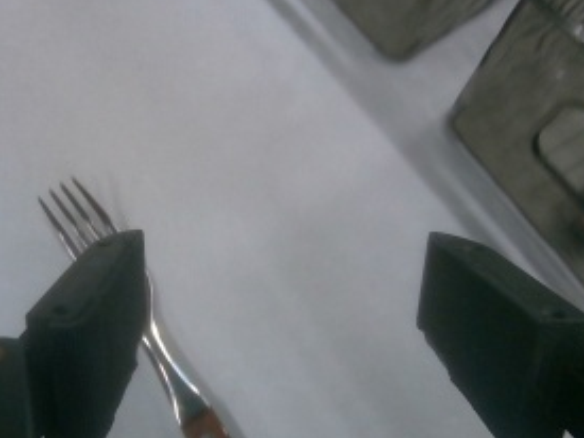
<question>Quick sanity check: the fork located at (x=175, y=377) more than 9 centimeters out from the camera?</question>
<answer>yes</answer>
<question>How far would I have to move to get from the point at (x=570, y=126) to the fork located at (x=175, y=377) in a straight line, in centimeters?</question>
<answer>16.4</answer>
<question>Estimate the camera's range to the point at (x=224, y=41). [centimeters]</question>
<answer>22.6</answer>
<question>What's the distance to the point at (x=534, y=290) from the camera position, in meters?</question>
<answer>0.078</answer>
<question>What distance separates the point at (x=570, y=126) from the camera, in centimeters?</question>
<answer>15.8</answer>
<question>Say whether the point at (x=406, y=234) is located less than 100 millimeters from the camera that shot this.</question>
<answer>no</answer>
